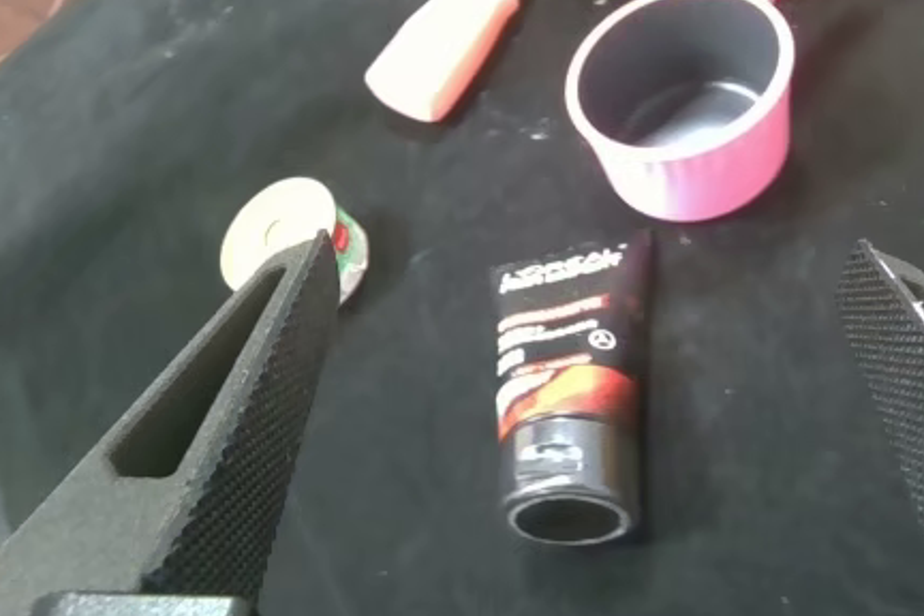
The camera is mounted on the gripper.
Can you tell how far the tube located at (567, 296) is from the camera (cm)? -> 28.5 cm
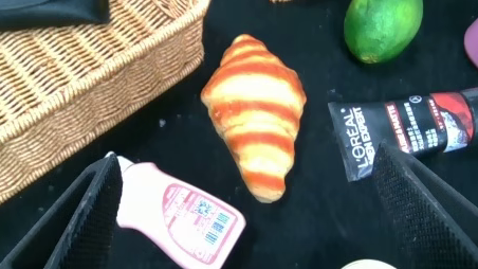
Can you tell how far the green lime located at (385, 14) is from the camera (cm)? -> 29.0 cm
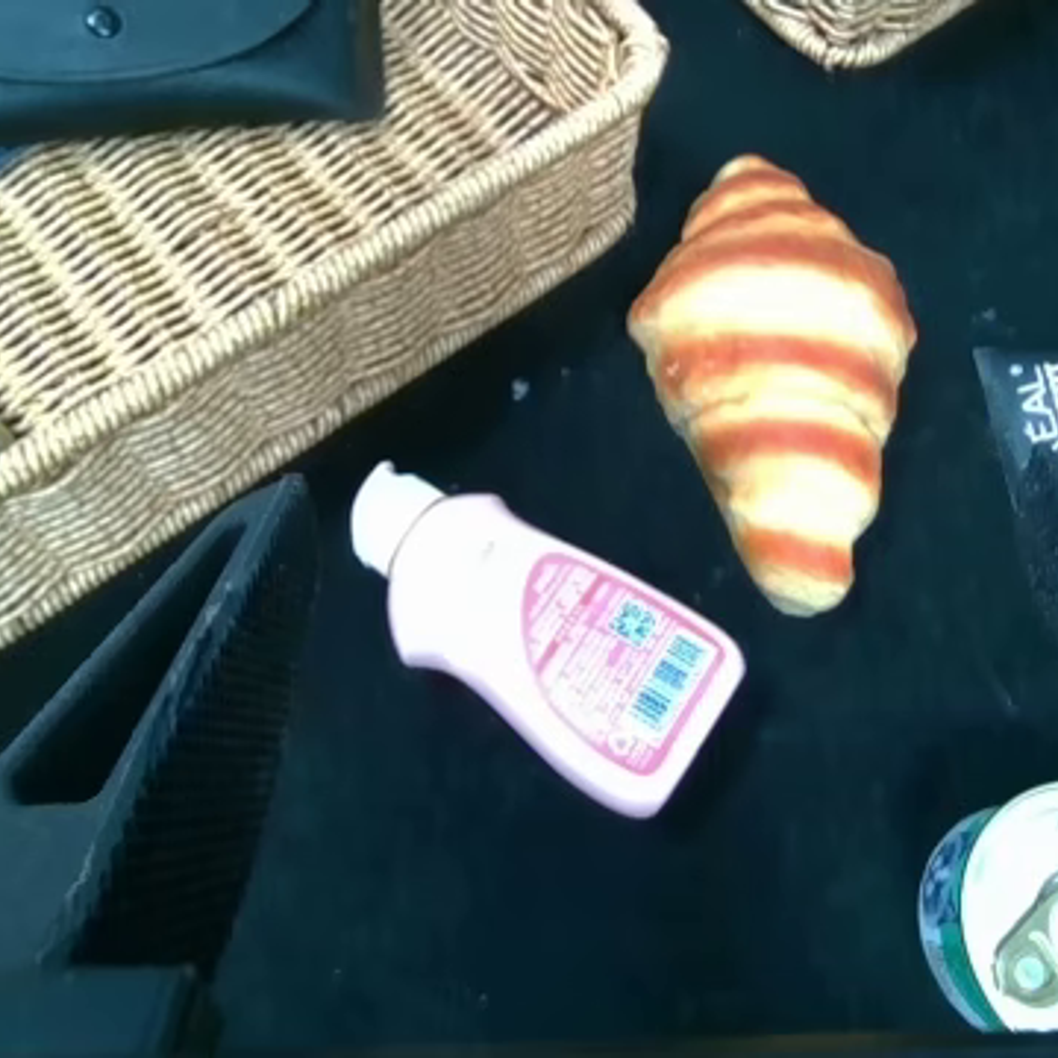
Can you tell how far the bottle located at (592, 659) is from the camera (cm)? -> 24.0 cm
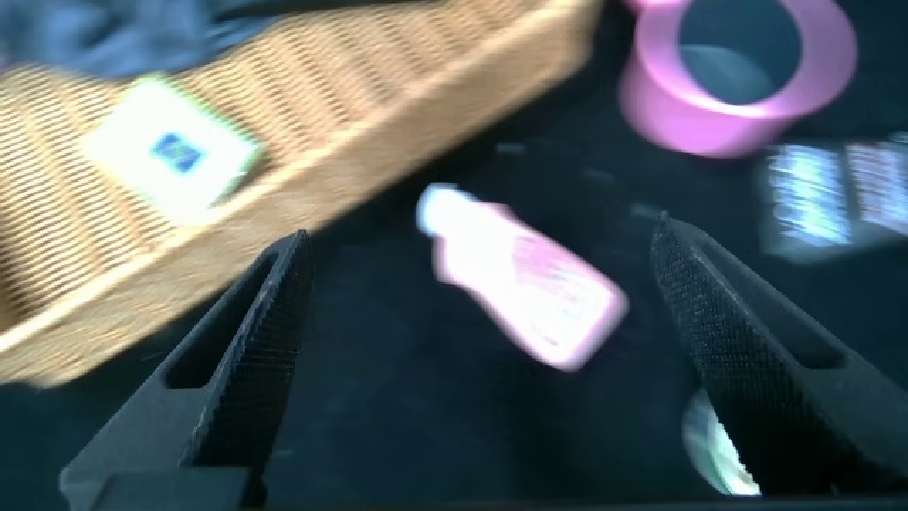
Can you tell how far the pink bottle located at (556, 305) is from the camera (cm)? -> 23.4 cm
